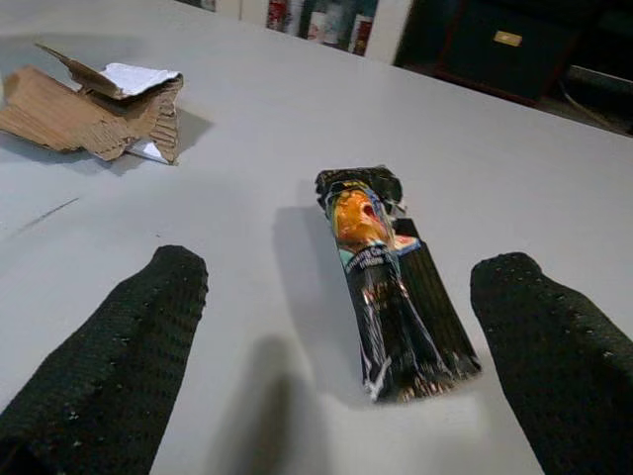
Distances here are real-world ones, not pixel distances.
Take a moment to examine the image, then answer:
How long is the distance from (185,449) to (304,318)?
64 millimetres

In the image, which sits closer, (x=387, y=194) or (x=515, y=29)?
(x=387, y=194)

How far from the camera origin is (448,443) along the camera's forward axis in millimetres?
132

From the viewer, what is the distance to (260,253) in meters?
0.186

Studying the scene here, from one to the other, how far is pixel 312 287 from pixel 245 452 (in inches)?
2.88

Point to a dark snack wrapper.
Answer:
(386, 288)

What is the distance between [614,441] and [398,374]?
0.252 feet

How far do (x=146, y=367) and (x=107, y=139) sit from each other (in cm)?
18.0

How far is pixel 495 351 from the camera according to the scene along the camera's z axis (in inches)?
3.62

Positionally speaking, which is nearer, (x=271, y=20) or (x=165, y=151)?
(x=165, y=151)

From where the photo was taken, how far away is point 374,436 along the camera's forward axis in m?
0.129

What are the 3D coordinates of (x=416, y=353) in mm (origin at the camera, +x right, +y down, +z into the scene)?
(34, 41, 136)

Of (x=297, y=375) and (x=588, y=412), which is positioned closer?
(x=588, y=412)

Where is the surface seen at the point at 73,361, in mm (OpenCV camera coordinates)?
(-37, 20, 61)

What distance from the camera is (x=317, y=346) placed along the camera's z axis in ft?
0.500

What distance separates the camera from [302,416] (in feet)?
0.431

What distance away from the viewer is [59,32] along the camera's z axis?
359mm

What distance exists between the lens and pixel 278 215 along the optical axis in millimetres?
210
